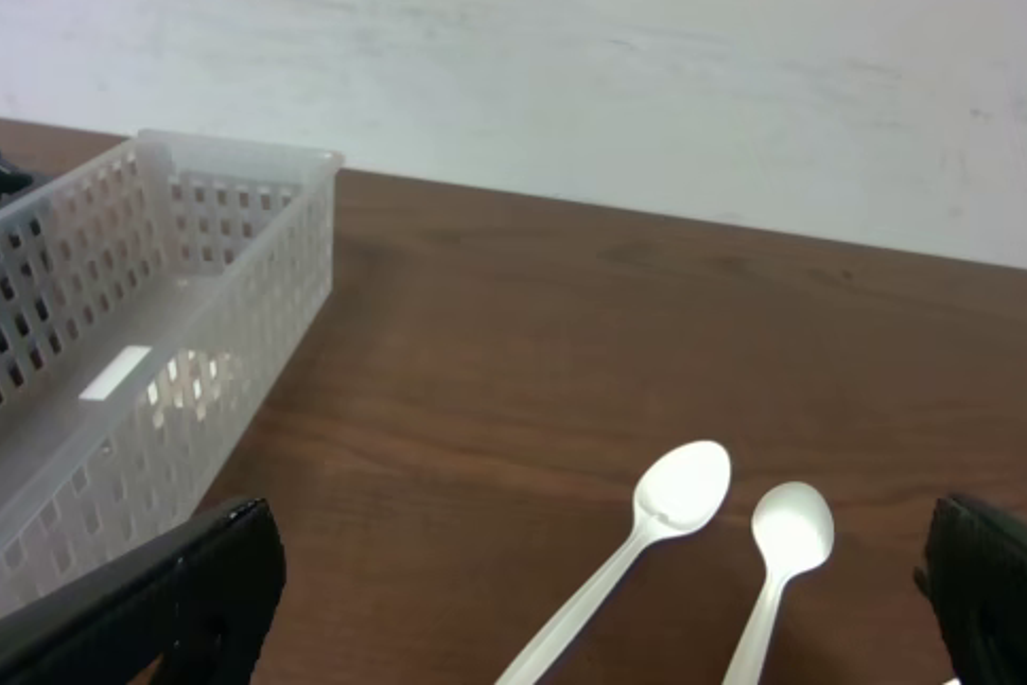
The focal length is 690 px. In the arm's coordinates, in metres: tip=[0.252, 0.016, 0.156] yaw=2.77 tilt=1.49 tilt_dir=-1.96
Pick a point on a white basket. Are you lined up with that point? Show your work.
White basket: pixel (160, 253)
Spot straight below the gripper: below the picture
Offset right in the picture ≈ -0.253 m
Offset up in the picture ≈ 0.314 m
Picture right, in the arm's axes = (cos(yaw), sin(yaw)) = (cos(2.77), sin(2.77)) = (-0.932, 0.363)
Picture up, in the arm's axes = (-sin(yaw), cos(yaw)) = (-0.363, -0.932)
Move = offset right × picture right + offset up × picture up = -0.253 × (-0.932, 0.363) + 0.314 × (-0.363, -0.932) = (0.122, -0.384) m
New position = tip + move = (0.252, 0.016) + (0.122, -0.384) = (0.374, -0.368) m
Distance to move = √(0.122² + (-0.384)²) = 0.403 m
Lined up (within 0.02 m)? 0.403 ≥ 0.02, so no
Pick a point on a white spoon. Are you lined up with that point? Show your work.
White spoon: pixel (684, 484)
Spot straight below the gripper: below the picture
Offset right in the picture ≈ 0.059 m
Offset up in the picture ≈ 0.173 m
Picture right, in the arm's axes = (cos(yaw), sin(yaw)) = (cos(2.77), sin(2.77)) = (-0.932, 0.363)
Picture up, in the arm's axes = (-sin(yaw), cos(yaw)) = (-0.363, -0.932)
Move = offset right × picture right + offset up × picture up = 0.059 × (-0.932, 0.363) + 0.173 × (-0.363, -0.932) = (-0.118, -0.140) m
New position = tip + move = (0.252, 0.016) + (-0.118, -0.140) = (0.134, -0.124) m
Distance to move = √((-0.118)² + (-0.140)²) = 0.183 m
Lined up (within 0.02 m)? 0.183 ≥ 0.02, so no
